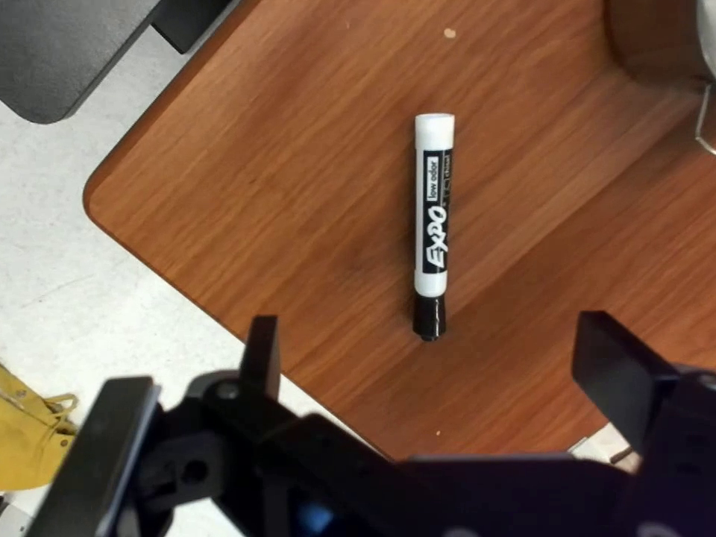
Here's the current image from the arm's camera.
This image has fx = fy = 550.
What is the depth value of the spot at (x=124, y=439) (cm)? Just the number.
9.3
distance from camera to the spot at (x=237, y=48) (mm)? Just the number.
251
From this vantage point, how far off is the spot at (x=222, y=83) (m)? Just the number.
0.256
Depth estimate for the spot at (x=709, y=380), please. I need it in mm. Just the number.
114
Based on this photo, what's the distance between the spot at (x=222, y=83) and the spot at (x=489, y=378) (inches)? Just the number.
8.8
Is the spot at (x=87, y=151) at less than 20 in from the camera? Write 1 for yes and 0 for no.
0
